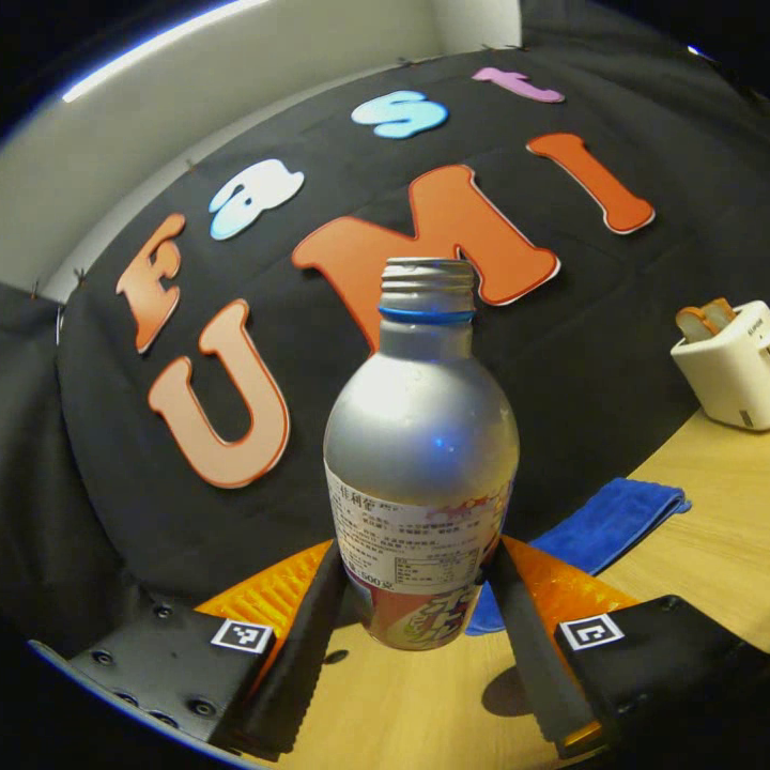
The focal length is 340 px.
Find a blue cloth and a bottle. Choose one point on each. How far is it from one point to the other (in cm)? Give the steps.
Blue cloth: at (630, 506), depth ≈ 33.5 cm
Bottle: at (420, 436), depth ≈ 7.8 cm
Difference across the image ≈ 30.3 cm
Depth difference = 33.5 − 7.8 = 25.7 cm
Distance = √(difference across the image² + depth difference²) = √(30.3² + 25.7²) = 39.7 cm
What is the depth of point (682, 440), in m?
0.433
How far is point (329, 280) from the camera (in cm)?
49.3
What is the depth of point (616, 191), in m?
0.432
